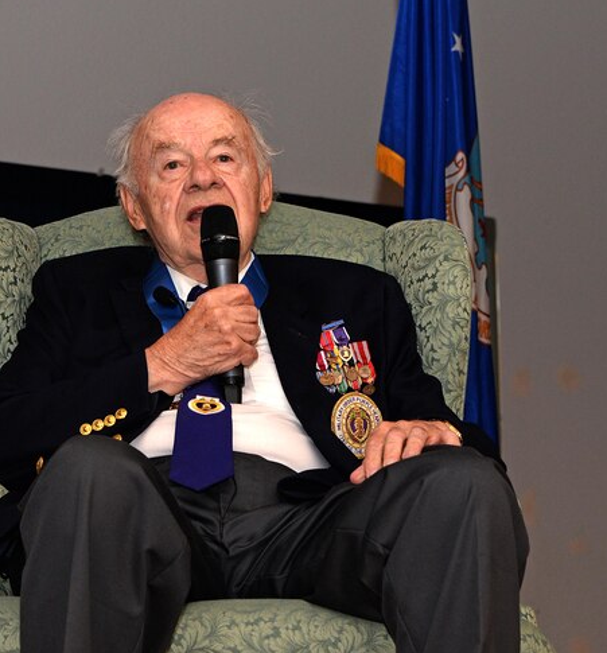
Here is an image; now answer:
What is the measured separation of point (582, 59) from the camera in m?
4.32

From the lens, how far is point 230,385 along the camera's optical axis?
2.04m

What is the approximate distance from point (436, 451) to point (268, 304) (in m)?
0.62

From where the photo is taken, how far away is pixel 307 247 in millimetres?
2633

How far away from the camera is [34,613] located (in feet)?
5.47

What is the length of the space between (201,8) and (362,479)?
197 centimetres

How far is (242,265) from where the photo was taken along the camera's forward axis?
2405 millimetres

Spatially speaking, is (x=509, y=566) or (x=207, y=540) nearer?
(x=509, y=566)

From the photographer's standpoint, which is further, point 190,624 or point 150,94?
point 150,94

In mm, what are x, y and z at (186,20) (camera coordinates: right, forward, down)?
(-296, 3577, -771)

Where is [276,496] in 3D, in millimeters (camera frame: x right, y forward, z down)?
(-39, 2101, 247)

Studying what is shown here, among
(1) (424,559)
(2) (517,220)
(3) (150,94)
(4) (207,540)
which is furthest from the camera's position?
(2) (517,220)

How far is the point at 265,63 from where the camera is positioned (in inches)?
146

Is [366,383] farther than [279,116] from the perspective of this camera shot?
No

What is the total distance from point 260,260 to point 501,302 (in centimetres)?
176

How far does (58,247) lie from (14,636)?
954 mm

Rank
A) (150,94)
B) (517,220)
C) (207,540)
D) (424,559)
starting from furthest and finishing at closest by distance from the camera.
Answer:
(517,220), (150,94), (207,540), (424,559)

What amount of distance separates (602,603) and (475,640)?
2.64 metres

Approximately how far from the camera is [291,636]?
1851 millimetres

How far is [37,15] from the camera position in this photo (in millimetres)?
3347

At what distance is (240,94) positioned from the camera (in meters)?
3.65

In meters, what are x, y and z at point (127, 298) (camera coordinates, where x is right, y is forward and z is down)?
(-0.29, 2.33, -0.05)

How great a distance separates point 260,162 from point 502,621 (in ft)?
3.51
